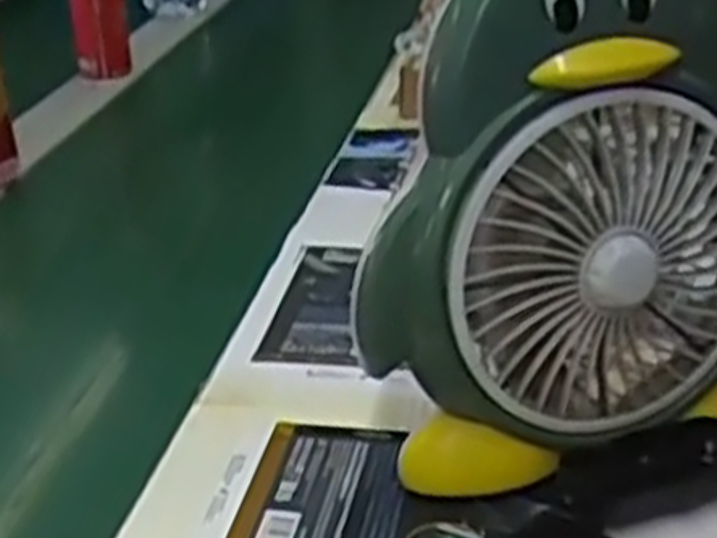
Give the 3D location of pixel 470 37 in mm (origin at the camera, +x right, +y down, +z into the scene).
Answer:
(55, -114, 636)

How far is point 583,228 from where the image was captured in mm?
659

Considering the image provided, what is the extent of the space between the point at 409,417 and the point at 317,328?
16.0 centimetres

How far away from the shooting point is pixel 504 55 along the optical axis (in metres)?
0.638

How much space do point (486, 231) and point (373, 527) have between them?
169mm

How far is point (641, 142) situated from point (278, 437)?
10.82 inches

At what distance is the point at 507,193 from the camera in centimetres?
64.2

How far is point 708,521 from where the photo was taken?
0.653m

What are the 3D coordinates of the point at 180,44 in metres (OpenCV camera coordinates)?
(-0.267, -0.333, 1.875)

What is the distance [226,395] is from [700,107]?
13.15 inches

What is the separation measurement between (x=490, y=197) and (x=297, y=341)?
0.934ft

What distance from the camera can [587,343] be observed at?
2.428ft

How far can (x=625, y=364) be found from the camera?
79.3cm

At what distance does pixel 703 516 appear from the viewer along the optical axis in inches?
25.89

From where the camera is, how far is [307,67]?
7.847 ft

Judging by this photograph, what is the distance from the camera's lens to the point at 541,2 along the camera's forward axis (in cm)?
63.8

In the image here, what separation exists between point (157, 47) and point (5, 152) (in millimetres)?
613

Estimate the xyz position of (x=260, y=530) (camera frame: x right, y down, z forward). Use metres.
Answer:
(-0.053, 0.142, 0.666)
